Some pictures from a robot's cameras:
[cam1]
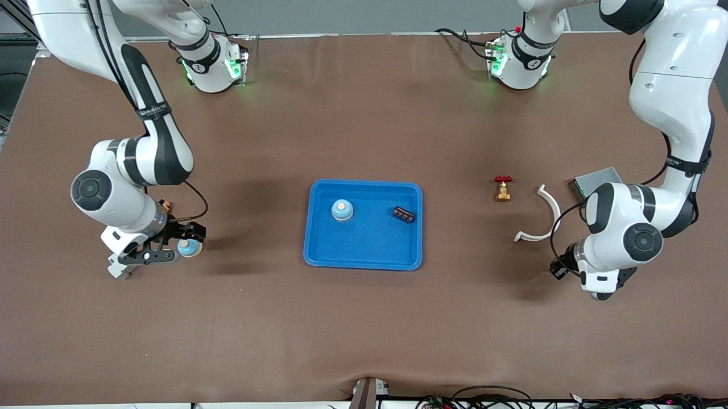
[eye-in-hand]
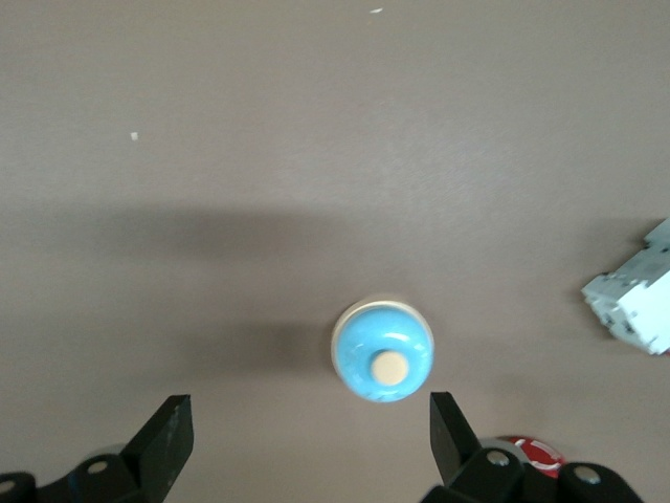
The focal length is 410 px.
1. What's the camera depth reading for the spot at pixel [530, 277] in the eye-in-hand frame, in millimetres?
264 mm
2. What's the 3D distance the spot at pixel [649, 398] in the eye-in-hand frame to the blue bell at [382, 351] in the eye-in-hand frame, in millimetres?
198 mm
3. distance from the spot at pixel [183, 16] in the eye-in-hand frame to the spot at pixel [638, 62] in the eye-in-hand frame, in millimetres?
279 mm
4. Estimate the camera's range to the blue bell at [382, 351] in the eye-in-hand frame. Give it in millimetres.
229 mm
